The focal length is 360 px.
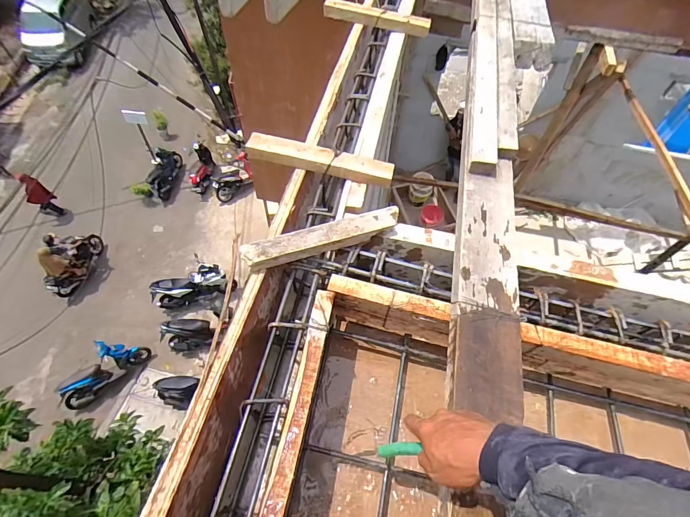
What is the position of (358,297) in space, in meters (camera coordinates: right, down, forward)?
(0.026, 0.078, 0.730)

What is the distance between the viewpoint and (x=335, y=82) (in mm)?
1054

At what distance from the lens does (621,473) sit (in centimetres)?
30.9

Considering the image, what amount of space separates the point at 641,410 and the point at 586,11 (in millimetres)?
1825

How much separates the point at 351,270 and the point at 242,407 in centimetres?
32.7

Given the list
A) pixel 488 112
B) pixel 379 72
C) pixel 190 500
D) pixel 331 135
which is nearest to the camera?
pixel 190 500

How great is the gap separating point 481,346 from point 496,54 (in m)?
0.877

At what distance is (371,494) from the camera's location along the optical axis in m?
0.698

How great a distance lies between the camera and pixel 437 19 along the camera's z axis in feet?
6.256

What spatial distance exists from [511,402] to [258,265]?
496mm

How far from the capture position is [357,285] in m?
0.738

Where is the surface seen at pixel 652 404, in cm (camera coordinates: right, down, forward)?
(67.1, 31.8, 79.2)

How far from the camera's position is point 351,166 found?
85.6 cm

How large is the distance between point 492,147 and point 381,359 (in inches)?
21.60

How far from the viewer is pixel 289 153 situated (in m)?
0.854

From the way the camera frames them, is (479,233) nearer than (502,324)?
No

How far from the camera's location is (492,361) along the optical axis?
1.957 ft

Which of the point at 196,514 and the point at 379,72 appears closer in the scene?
the point at 196,514

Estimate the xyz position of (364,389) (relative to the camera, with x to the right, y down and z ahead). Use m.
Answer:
(0.043, 0.290, 0.804)

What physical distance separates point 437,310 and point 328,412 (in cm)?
32.5

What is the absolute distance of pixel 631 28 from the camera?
1.666 metres

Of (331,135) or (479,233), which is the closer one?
(479,233)

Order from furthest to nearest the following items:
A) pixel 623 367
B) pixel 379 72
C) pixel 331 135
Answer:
pixel 379 72
pixel 331 135
pixel 623 367
